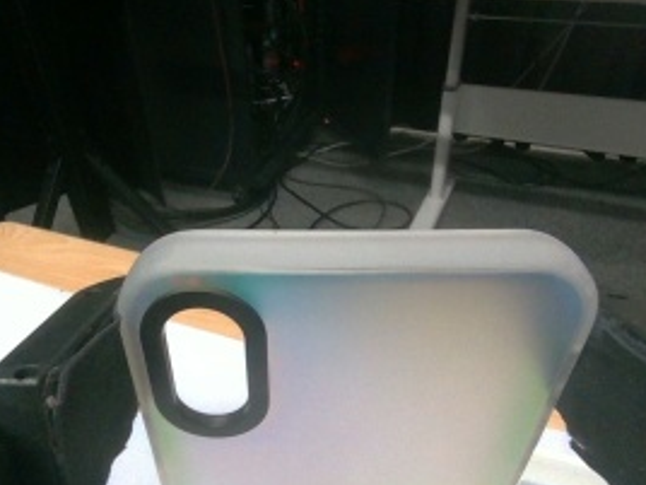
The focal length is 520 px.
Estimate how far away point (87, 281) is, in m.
0.53
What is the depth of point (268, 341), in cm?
7.4
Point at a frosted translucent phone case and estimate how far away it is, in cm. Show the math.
Pixel: (418, 329)
Opposite edges: (141, 400), (553, 400)
Apparent span = 553 - 141 = 412 px
Physical span ≈ 6.3 cm
Depth = focal length * physical span / apparent span = 520 * 6.3 / 412 = 8.0 cm
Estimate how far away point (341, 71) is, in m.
1.76
